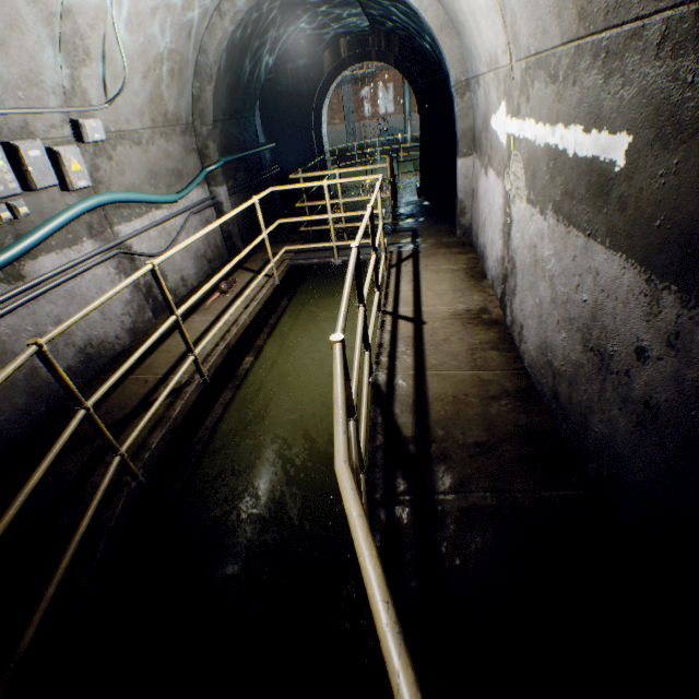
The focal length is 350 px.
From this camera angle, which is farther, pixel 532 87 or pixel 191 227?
pixel 191 227

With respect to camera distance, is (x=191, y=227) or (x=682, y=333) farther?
(x=191, y=227)

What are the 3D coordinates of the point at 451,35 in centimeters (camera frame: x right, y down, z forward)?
(137, -420, 467)

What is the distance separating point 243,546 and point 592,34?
4.15m

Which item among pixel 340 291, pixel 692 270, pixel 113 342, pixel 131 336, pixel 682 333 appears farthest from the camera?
pixel 340 291

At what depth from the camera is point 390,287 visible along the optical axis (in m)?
4.88

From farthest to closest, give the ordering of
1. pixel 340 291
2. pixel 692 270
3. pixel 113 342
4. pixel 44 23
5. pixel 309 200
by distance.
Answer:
pixel 309 200 > pixel 340 291 > pixel 113 342 > pixel 44 23 > pixel 692 270

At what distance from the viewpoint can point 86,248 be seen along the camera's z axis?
3.93m

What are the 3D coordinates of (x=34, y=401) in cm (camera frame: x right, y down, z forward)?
(-300, 49, 333)

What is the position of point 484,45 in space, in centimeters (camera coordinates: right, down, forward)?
(137, -309, 355)

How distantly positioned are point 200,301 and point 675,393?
538 cm

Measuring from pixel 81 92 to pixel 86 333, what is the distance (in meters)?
2.52

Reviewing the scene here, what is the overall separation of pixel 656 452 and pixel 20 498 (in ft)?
10.0

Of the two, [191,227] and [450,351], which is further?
[191,227]

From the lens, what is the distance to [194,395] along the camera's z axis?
3.55 metres

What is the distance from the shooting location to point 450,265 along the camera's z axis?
523 cm

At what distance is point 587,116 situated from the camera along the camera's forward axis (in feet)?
6.00

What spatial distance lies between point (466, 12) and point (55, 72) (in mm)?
4133

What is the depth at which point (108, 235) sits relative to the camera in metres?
4.21

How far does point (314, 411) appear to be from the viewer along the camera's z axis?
4465 millimetres

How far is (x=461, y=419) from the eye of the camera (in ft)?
8.98

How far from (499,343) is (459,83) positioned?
3.98 metres

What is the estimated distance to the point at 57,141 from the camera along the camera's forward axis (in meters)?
3.52
